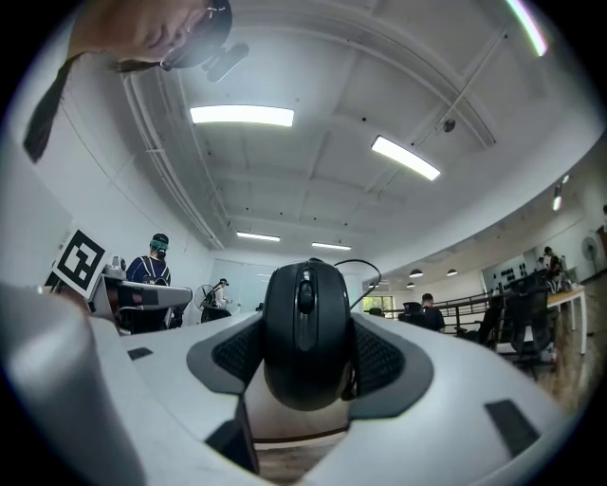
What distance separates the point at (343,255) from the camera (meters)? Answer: About 5.506 meters from the camera.
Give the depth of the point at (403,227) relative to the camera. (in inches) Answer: Roughly 140.2 inches.
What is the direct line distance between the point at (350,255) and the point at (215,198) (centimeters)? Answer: My estimate is 504.8 centimeters.
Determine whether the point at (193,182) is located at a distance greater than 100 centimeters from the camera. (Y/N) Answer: Y
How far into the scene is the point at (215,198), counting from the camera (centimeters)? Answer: Estimated at 356.9 centimeters.
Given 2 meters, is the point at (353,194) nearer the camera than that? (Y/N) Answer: N
